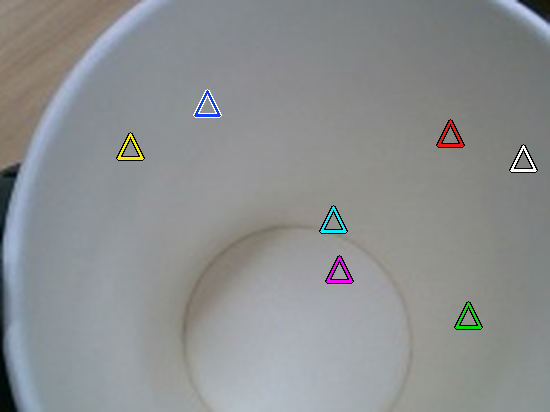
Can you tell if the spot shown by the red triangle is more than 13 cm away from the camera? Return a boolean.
False
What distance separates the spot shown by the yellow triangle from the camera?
8.5 cm
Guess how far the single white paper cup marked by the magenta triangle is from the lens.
13.7 cm
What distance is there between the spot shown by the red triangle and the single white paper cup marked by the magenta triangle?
5.1 cm
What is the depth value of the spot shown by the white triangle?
8.8 cm
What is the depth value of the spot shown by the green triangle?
10.2 cm
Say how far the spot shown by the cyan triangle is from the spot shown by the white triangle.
5.1 cm
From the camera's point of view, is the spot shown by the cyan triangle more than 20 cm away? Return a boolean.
False
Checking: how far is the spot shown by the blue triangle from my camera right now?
9.2 cm
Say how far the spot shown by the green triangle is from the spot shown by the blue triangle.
5.4 cm
